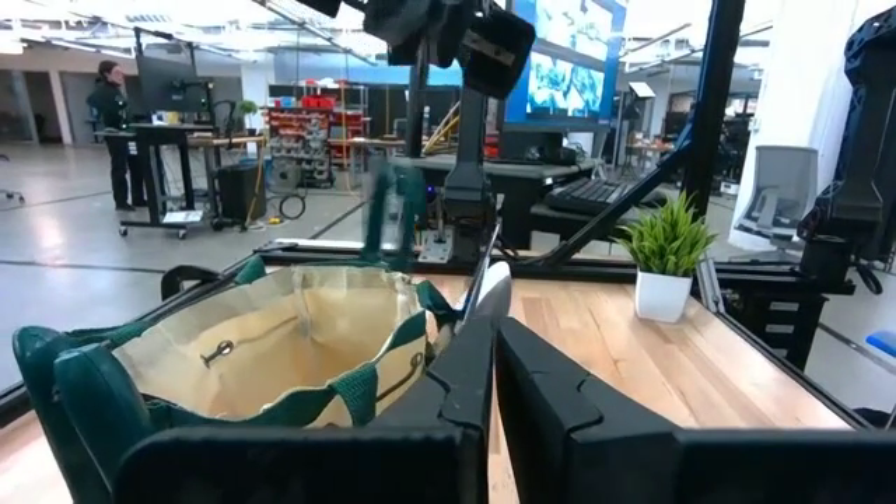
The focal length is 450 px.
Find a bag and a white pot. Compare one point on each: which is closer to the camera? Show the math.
Bag: at (294, 352), depth: about 26.4 cm
White pot: at (661, 291), depth: about 48.0 cm
Comparison: 26.4 < 48.0
Answer: bag
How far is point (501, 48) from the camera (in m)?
0.350
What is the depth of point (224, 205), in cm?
345.1
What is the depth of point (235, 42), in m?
3.644
